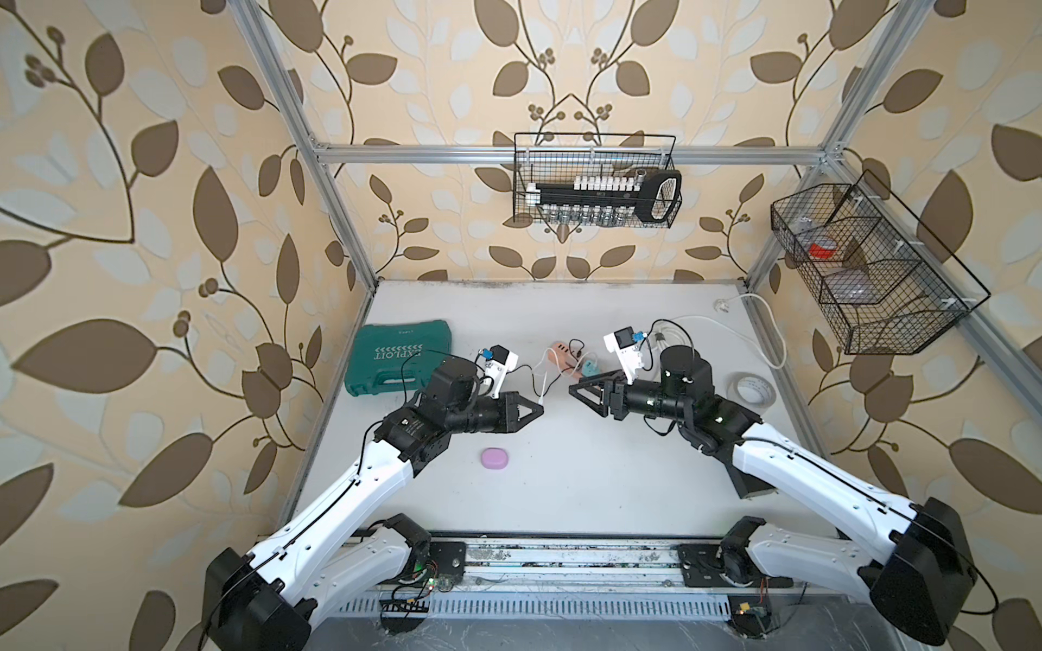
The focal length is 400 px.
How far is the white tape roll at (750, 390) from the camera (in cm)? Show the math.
Real size ≈ 11.3 cm
Edges: (726, 390), (775, 390)
Size in the image = 775 - 726 = 49 px
Depth = focal length × real size / size in the image = 400 × 11.3 / 49 = 92.2 cm
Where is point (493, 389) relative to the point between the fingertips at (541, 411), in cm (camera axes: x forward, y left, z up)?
-5.8, 8.1, 5.0
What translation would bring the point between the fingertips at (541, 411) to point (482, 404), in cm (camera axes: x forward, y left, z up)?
-8.5, 9.6, 3.0
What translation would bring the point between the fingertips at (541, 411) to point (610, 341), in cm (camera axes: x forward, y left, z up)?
-5.9, -11.4, 13.0
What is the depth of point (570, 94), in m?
0.849
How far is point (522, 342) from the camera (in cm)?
109.4
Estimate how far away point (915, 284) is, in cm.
68.8
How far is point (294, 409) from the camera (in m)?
0.886
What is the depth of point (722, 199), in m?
1.043
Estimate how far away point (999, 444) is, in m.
0.597
